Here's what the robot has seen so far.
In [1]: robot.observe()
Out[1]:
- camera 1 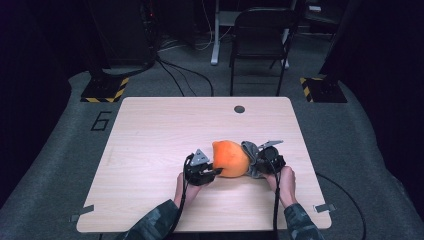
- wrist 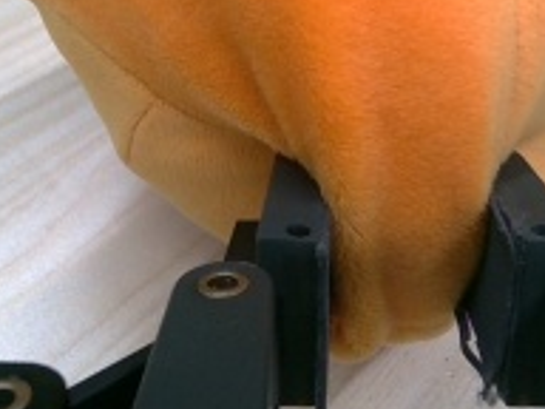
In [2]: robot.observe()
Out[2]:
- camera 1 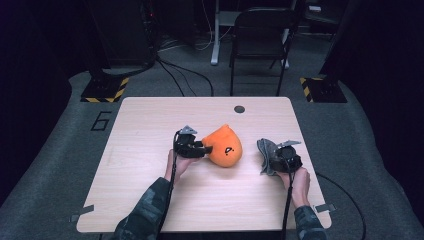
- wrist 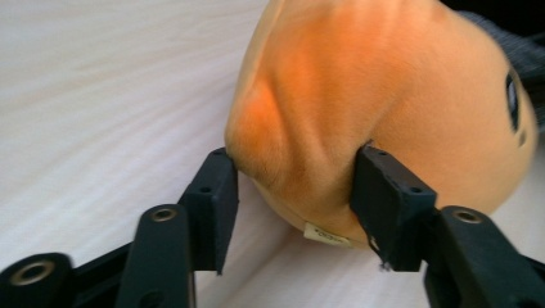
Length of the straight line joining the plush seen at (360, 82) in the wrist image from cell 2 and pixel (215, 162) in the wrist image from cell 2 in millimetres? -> The distance is about 62 mm.
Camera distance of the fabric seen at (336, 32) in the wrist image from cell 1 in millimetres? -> Roughly 73 mm from the viewpoint.
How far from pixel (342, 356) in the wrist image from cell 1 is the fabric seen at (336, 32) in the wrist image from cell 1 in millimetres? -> Looks like 54 mm.
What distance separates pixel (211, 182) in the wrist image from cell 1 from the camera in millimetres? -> 111 mm from the camera.
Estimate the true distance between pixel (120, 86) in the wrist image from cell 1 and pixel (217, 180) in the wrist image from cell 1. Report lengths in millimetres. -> Around 24 mm, point to point.
